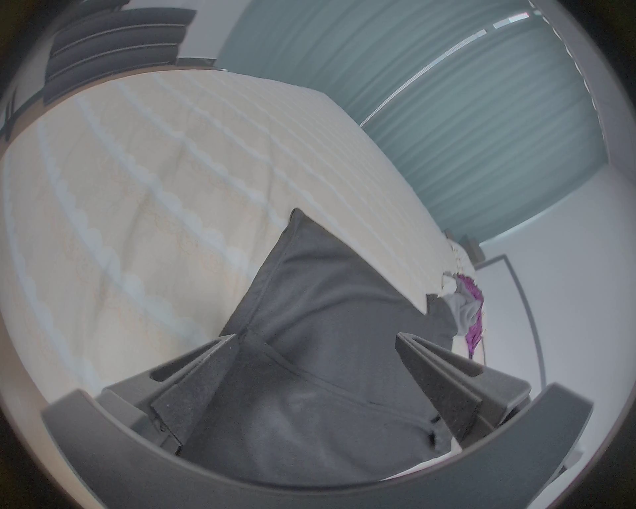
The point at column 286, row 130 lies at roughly 32 cm from the camera.
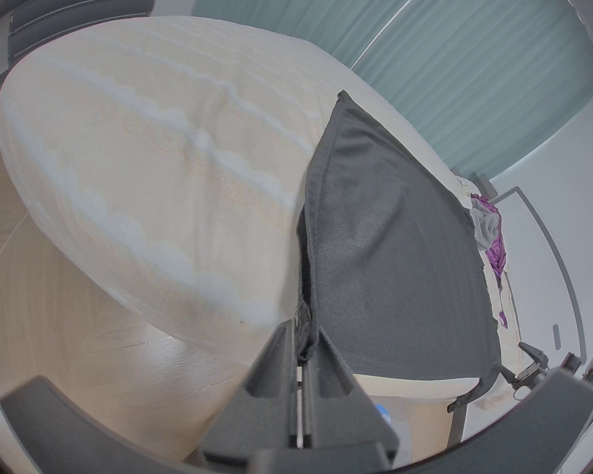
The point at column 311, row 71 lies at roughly 34 cm from the camera.
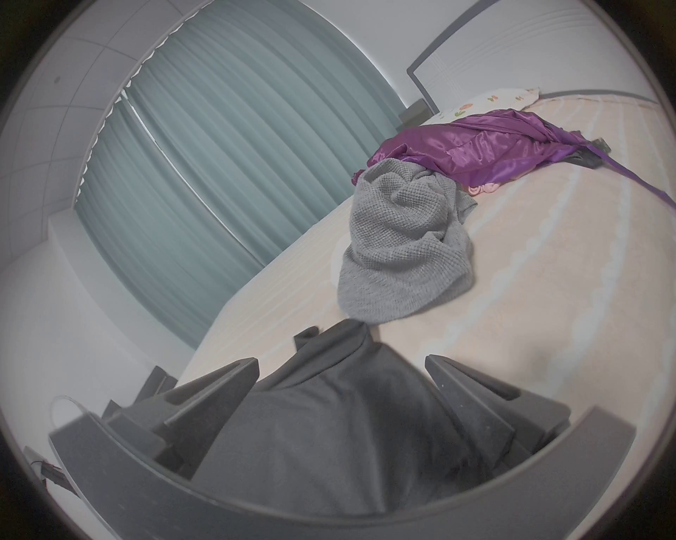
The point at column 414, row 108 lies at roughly 97 cm from the camera.
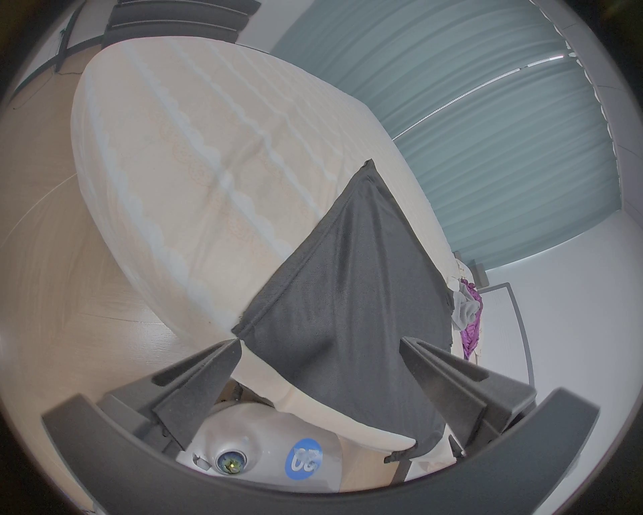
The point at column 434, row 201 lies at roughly 143 cm from the camera.
